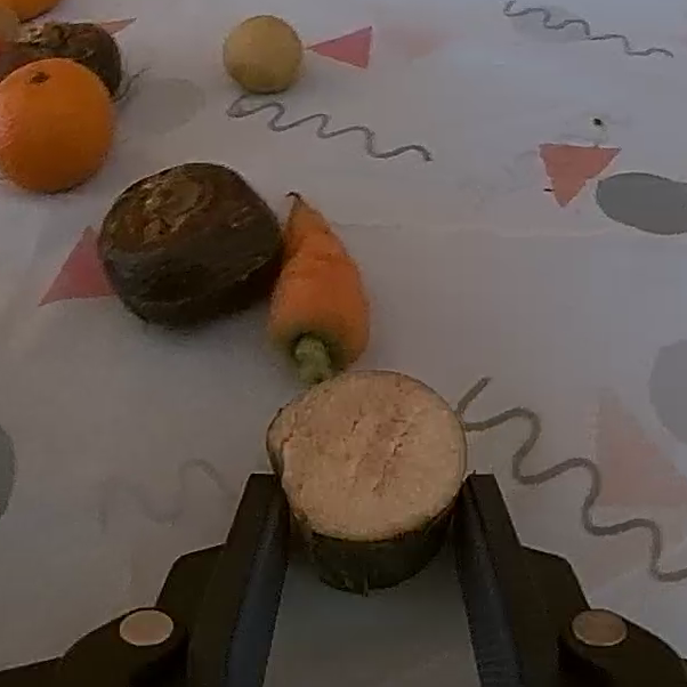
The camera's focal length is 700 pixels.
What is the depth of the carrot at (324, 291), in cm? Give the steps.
True size ≈ 1.9 cm
Edge pixels: (275, 283), (369, 299)
Size in pixels = √((369 - 275)² + (299 - 283)²) = 95 px
Depth = focal length · true size / size in pixels = 700 · 1.9 / 95 = 14.0 cm
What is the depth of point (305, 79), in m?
0.221
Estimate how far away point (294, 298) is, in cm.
13.9
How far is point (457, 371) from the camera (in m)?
0.147
